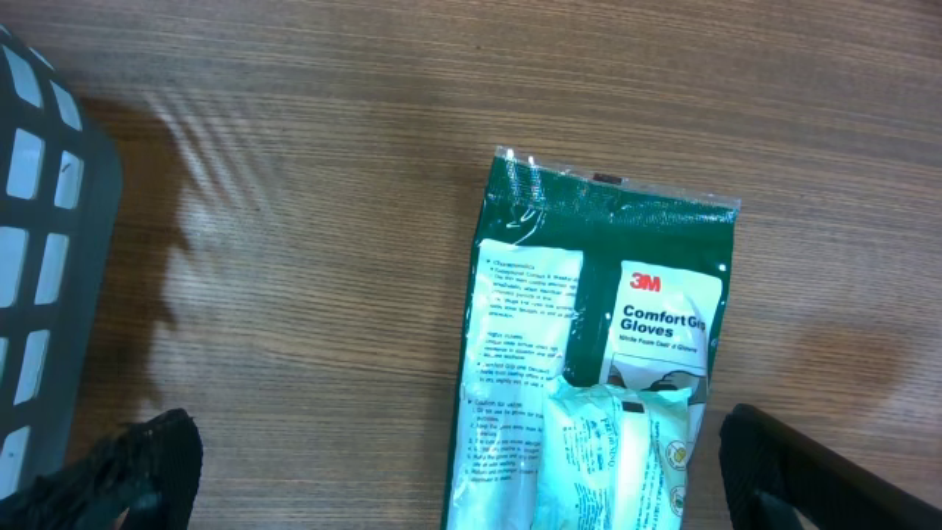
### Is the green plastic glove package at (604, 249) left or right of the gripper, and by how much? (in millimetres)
The lateral offset of the green plastic glove package at (604, 249) from the gripper fingertips is 65 mm to the right.

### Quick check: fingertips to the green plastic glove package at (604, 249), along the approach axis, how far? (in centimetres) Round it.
The approach depth from the fingertips to the green plastic glove package at (604, 249) is about 14 cm.

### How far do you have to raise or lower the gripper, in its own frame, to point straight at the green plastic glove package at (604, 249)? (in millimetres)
The up/down move of the end effector in its own frame that lines it up with the green plastic glove package at (604, 249) is 24 mm down.

